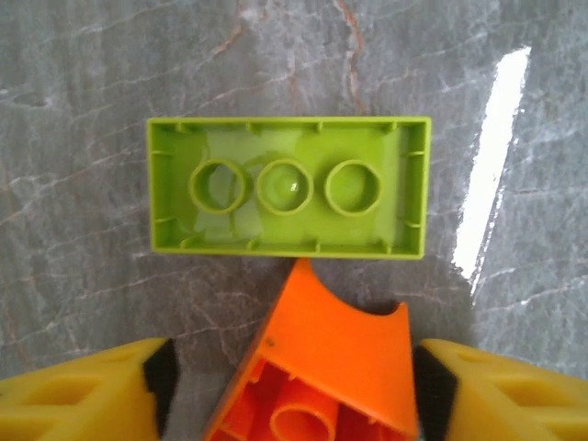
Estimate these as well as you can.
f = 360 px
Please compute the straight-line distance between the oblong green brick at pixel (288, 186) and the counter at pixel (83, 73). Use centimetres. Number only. 6.4
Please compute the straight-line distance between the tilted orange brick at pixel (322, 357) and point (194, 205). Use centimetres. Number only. 4.9
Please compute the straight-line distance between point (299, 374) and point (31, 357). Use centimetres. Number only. 9.4
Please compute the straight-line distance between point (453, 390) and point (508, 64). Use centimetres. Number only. 7.6
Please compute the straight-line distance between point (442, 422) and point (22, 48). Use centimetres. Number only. 13.9
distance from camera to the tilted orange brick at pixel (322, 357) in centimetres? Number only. 6.7
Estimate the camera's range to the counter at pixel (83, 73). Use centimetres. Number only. 9.6
